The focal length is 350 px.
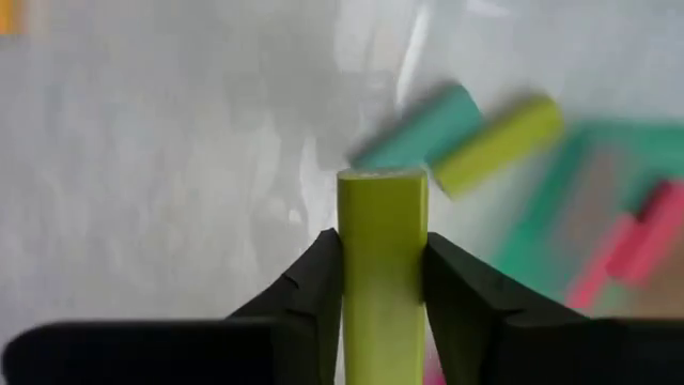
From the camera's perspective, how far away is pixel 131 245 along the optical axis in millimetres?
214

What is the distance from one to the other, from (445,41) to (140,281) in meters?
0.23

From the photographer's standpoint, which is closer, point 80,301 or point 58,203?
point 58,203

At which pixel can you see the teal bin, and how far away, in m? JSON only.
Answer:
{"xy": [609, 193], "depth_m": 0.232}

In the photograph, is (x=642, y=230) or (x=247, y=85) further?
(x=642, y=230)

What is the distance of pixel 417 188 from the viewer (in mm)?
91

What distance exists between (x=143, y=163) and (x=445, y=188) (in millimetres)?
173

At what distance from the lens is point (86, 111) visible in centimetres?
18.2

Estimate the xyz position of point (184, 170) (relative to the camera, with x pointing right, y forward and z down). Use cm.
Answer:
(-8.9, 19.9, -1.3)

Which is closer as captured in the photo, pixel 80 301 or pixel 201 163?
pixel 201 163

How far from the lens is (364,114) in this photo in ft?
0.65

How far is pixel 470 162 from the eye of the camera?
0.20 m

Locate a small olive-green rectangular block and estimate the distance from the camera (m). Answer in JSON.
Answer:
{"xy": [382, 266], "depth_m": 0.095}

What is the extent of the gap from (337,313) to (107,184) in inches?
6.82

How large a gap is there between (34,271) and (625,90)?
378 mm

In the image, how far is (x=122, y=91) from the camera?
0.18 metres

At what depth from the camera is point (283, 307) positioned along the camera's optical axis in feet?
0.20

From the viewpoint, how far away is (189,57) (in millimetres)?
177

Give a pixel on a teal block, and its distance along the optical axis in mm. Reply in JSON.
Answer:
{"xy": [421, 126], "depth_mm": 193}

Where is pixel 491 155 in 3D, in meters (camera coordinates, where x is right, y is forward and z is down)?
(0.086, 0.198, -0.021)
